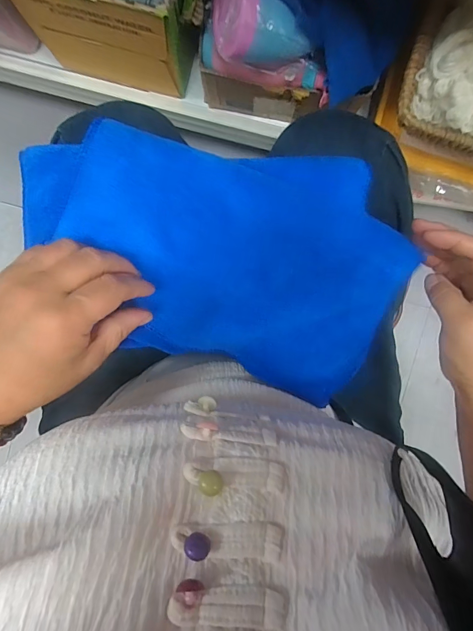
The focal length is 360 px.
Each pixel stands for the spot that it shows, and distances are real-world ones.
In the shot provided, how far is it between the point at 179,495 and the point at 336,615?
8.3 cm

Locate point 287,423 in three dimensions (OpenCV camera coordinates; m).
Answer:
(0.032, 0.067, 0.226)

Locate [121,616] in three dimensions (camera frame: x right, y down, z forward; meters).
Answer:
(-0.048, 0.125, 0.151)

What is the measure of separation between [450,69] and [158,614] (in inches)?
19.66

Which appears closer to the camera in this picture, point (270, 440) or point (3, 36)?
point (270, 440)

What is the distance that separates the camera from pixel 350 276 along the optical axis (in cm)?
30.1

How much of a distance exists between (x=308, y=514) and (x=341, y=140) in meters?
0.317

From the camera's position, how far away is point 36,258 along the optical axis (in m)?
0.239

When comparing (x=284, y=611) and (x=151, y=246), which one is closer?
(x=284, y=611)

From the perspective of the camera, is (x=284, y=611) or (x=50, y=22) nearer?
(x=284, y=611)

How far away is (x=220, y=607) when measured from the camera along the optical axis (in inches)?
6.10

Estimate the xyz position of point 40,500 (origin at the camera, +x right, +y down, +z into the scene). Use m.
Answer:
(-0.099, 0.093, 0.184)

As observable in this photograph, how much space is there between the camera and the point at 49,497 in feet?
0.604

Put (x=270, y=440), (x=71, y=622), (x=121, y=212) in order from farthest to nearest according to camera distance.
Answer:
(x=121, y=212), (x=270, y=440), (x=71, y=622)

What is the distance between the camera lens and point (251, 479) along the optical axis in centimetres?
18.7

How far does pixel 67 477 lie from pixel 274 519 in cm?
11.0

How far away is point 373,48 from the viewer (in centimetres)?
39.9

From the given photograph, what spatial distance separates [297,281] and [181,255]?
0.100m

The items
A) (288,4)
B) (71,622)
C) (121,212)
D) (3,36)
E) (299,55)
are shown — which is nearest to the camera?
(71,622)

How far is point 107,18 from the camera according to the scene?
1.342 ft

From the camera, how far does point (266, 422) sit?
22.5 cm

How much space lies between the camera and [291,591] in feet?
0.541

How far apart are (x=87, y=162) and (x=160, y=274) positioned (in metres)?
0.098
